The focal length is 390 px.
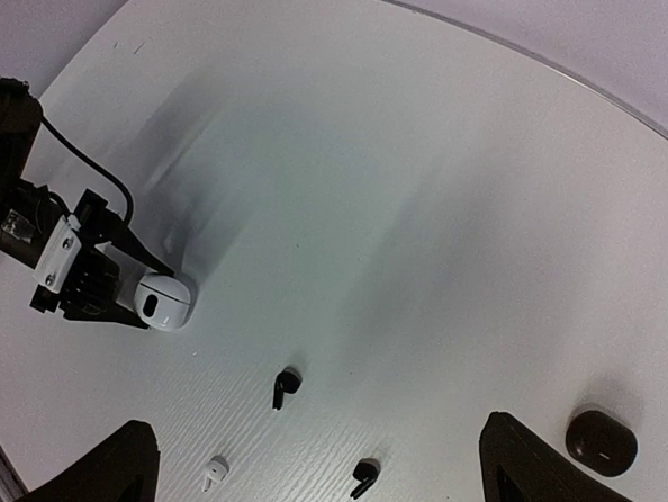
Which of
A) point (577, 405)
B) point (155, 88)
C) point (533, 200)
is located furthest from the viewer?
point (155, 88)

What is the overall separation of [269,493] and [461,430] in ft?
0.50

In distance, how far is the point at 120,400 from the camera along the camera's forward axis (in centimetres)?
29.6

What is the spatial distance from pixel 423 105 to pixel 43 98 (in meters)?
0.57

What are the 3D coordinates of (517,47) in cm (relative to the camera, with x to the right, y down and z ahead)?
(20.3, -22.1, 35.1)

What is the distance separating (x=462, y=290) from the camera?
0.28 meters

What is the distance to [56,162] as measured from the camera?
402 mm

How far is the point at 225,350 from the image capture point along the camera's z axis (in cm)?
29.6

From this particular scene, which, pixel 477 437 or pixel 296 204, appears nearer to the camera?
pixel 477 437

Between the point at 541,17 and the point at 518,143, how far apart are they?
148 millimetres

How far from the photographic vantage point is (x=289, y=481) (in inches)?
10.14

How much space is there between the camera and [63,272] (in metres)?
0.22

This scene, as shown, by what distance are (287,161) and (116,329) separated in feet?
0.73

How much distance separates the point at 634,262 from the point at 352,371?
0.26 m

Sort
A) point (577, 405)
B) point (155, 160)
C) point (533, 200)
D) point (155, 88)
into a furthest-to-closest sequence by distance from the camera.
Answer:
1. point (155, 88)
2. point (155, 160)
3. point (533, 200)
4. point (577, 405)

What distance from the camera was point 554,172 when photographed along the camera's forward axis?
0.969 ft

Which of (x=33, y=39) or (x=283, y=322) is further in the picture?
(x=33, y=39)

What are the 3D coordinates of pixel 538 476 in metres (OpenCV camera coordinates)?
(0.045, 0.049, 0.066)

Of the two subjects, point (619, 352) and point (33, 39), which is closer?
point (619, 352)

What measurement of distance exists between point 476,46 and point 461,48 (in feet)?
0.06

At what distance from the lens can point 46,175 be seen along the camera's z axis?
399 mm

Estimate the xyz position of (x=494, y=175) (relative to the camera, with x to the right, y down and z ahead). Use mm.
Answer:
(135, -64, 304)

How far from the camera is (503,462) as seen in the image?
0.08 metres
